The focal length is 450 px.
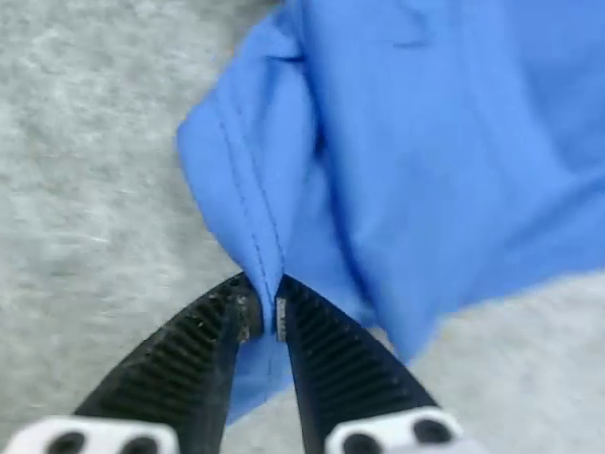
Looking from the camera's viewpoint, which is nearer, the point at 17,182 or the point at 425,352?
the point at 17,182

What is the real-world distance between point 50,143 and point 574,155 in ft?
0.566

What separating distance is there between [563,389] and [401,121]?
0.628 feet

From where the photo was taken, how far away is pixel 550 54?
14.7 centimetres

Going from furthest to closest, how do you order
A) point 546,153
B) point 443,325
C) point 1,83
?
point 443,325
point 546,153
point 1,83

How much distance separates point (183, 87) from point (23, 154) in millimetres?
51

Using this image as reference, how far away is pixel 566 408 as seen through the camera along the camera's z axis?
0.255 metres

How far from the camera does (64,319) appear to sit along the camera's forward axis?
0.161m

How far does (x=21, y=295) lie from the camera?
15.3 cm

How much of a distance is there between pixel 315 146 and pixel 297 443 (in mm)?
160

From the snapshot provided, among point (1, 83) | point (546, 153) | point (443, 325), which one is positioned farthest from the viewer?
point (443, 325)

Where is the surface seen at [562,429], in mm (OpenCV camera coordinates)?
(150, 117, 265)

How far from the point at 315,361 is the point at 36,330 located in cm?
11.6

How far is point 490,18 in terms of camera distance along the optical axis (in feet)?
0.453

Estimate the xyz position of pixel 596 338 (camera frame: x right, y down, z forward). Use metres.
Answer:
(0.146, 0.055, 0.229)

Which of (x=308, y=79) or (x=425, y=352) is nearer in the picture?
(x=308, y=79)

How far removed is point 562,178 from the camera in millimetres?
162

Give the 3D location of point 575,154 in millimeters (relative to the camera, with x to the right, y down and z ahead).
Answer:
(96, -25, 161)

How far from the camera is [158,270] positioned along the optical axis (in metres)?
0.160

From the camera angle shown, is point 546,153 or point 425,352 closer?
point 546,153

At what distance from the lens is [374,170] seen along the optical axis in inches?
5.63

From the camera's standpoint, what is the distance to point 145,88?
131mm

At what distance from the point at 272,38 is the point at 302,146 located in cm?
3.1
